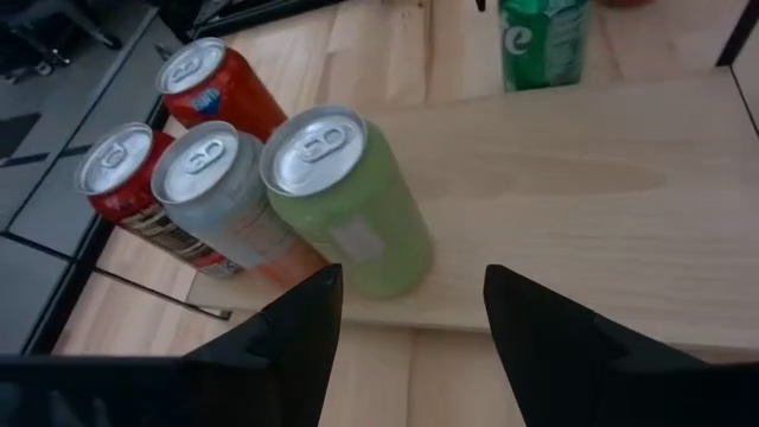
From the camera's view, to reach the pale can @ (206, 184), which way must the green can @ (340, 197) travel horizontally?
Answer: left
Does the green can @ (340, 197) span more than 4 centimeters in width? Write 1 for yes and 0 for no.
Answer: 1
